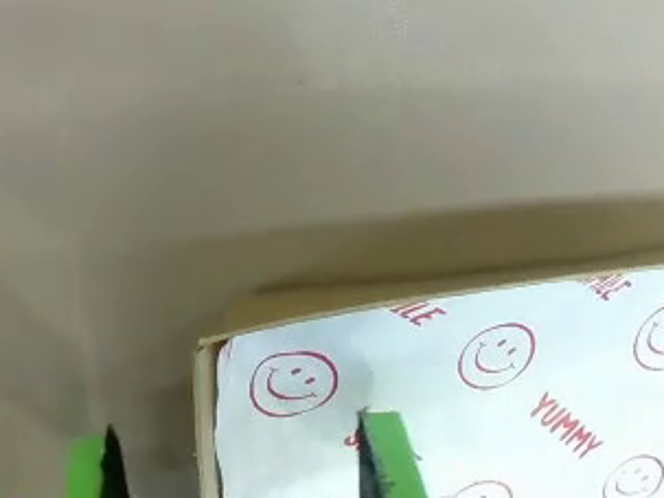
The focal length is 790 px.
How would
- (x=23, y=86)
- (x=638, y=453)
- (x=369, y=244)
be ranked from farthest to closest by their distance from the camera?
(x=638, y=453) → (x=369, y=244) → (x=23, y=86)

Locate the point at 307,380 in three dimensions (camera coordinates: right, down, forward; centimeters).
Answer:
(-0.5, 2.6, 15.7)

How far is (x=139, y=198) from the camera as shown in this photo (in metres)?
0.149

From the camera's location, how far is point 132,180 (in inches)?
5.80

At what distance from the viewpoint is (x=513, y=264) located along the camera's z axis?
17.1cm

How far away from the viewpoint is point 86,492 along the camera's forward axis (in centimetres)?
11.9

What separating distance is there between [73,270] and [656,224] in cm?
13.1

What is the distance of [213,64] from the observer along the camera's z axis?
14.2cm

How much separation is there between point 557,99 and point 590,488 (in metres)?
0.097

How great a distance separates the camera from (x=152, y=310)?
158 millimetres

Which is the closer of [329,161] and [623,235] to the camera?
[329,161]

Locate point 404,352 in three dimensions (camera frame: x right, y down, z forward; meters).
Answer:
(0.015, 0.021, 0.160)

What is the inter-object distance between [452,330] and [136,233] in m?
0.066

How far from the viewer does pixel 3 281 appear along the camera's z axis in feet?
0.491

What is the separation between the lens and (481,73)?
0.505ft

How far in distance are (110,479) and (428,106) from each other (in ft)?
0.301

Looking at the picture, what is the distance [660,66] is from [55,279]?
0.136 metres

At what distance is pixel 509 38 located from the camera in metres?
0.153

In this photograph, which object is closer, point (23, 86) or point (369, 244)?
point (23, 86)

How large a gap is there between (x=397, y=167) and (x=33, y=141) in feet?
0.233

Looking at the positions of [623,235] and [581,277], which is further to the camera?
[623,235]

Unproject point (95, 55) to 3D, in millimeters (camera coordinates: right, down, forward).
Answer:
(-43, -35, 137)

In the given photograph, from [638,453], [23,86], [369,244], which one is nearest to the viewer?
[23,86]
